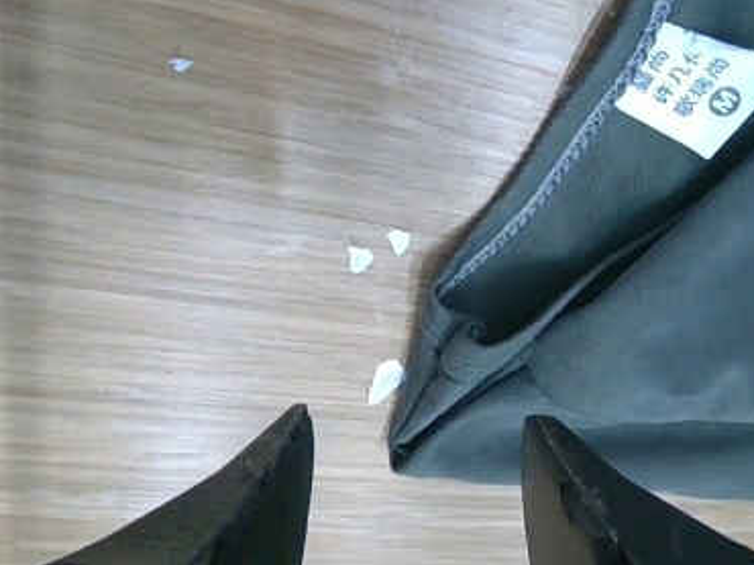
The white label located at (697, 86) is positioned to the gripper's right.
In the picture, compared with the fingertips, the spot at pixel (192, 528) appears lower.
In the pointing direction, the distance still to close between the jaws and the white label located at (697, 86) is 7.2 centimetres.
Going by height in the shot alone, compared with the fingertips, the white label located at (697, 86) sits higher.
